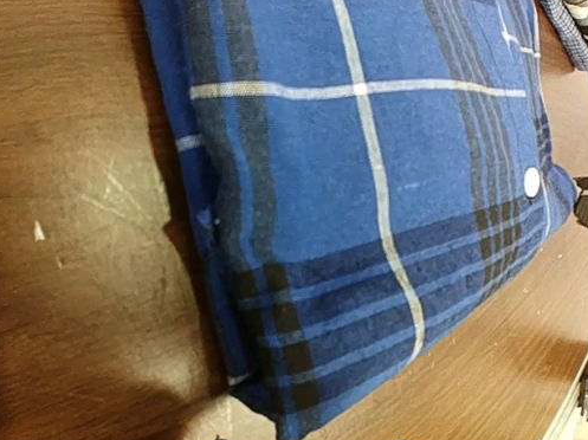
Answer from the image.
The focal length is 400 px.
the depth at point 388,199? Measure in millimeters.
111 millimeters.

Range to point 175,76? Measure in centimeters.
9.3 centimeters.

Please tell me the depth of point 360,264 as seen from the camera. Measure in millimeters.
105 millimeters.

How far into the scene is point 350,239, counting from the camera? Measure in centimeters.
10.4 centimeters.

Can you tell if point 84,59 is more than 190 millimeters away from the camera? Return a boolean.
False

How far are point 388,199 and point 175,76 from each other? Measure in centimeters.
6.6 centimeters.

